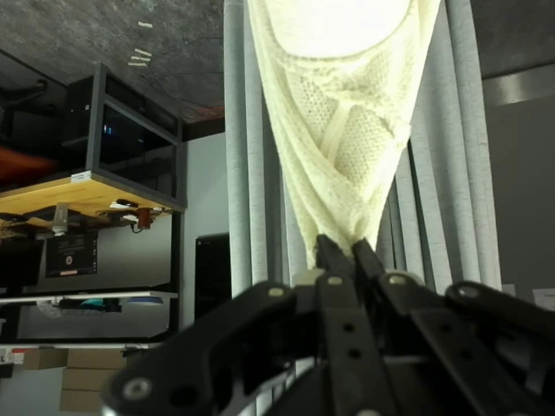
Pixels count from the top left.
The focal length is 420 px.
The camera sees the cloth at (345, 144) at a depth of 0.17 m.
The direct distance between the surface at (97, 220) and the cloth at (345, 144) works out to 3.34 m.
From where the picture was taken, the surface at (113, 136) is about 2.82 m away.
From the viewpoint of this photo, the surface at (525, 19) is 2.33 m away.
